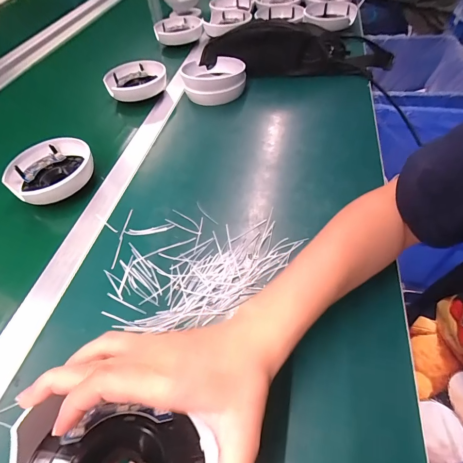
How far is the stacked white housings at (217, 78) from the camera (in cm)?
56.3
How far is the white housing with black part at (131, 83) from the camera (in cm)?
58.7
